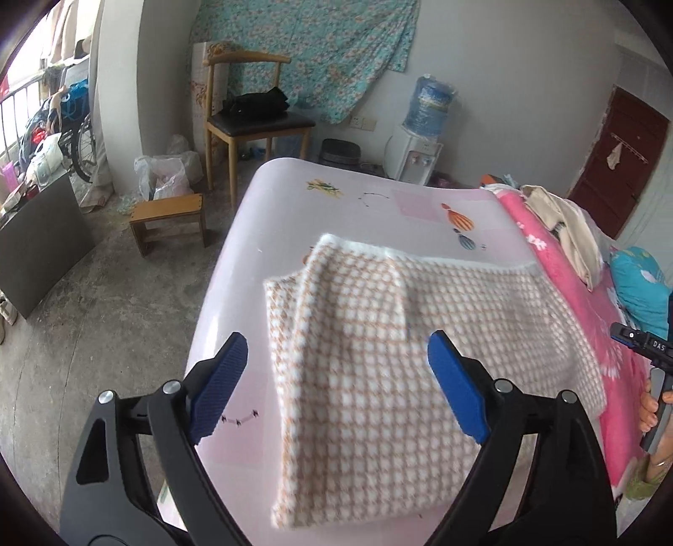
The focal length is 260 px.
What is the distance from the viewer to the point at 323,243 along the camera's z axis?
0.30 metres

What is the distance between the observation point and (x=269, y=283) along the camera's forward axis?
10.09 inches

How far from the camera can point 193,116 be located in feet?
3.76

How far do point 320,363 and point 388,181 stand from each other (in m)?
0.48

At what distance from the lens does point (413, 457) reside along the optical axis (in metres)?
0.17

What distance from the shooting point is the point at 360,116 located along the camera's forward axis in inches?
59.06

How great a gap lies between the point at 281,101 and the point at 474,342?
1.21 m

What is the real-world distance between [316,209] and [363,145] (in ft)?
4.82

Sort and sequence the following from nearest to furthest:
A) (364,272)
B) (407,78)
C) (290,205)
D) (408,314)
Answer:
(408,314)
(364,272)
(290,205)
(407,78)

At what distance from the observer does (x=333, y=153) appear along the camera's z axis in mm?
1346

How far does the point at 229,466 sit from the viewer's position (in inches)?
6.15

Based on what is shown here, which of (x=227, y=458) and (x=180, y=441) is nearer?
(x=180, y=441)

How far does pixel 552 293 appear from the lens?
1.084 ft

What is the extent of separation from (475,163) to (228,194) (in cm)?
182.1

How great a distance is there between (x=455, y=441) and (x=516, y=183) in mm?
1296

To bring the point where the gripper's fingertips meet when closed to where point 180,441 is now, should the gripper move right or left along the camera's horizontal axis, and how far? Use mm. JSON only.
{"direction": "left", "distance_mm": 40}

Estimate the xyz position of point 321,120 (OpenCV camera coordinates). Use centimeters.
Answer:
(-10.7, -94.4, 145.6)

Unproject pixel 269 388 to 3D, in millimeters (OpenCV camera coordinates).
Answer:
(-63, 112, 215)

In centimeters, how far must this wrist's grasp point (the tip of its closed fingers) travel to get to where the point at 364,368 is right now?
9.2

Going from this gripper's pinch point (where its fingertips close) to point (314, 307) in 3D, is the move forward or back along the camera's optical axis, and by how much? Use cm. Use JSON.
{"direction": "forward", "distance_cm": 9.7}

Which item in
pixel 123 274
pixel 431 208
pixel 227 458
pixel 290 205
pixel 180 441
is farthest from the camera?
pixel 123 274

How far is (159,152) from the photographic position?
104.2 centimetres

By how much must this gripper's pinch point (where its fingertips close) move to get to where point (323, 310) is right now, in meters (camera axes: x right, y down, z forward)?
(-0.013, 0.004, 0.101)

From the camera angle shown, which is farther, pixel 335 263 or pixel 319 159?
pixel 319 159

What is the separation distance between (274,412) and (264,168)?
1.519ft

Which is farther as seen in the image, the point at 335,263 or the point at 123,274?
the point at 123,274

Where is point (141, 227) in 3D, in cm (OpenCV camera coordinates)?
(-77.0, -16.1, 79.0)
